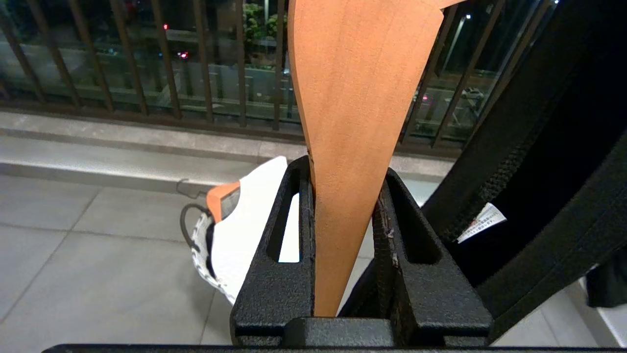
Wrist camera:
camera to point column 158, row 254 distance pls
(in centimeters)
Estimated at 113.1 cm.
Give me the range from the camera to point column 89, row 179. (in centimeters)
Close to 130.1 cm.
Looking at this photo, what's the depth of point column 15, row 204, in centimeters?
Somewhere near 120.7 cm.
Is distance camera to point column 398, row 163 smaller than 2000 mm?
Yes.
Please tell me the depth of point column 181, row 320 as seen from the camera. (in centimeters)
I'd say 97.9 cm.
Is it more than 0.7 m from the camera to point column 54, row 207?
Yes.
